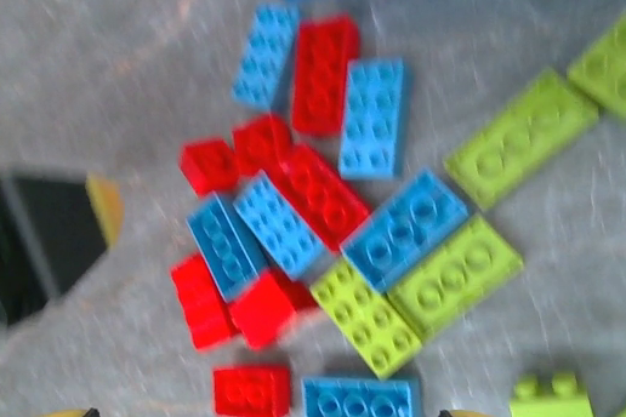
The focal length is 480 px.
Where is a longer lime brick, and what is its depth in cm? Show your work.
Location: (474, 262)
Edge pixels: (409, 320), (502, 238)
Size in the image = sqrt((502 - 409)^2 + (320 - 238)^2) = 124 px
Actual size: about 6.4 cm
Depth = focal length * actual size / size in the image = 480 * 6.4 / 124 = 24.8 cm
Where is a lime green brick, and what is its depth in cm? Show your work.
Location: (545, 118)
Edge pixels: (500, 115), (542, 162)
Size in the image = sqrt((542 - 500)^2 + (162 - 115)^2) = 63 px
Actual size: about 3.1 cm
Depth = focal length * actual size / size in the image = 480 * 3.1 / 63 = 23.6 cm
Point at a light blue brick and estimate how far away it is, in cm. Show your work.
Location: (404, 229)
Edge pixels: (358, 271), (450, 189)
Size in the image = sqrt((450 - 358)^2 + (271 - 189)^2) = 123 px
Actual size: about 6.4 cm
Depth = focal length * actual size / size in the image = 480 * 6.4 / 123 = 25.0 cm
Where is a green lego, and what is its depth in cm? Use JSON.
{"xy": [558, 409], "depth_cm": 20.5}
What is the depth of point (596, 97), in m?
0.21
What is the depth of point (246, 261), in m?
0.31
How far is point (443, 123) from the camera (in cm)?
26.2
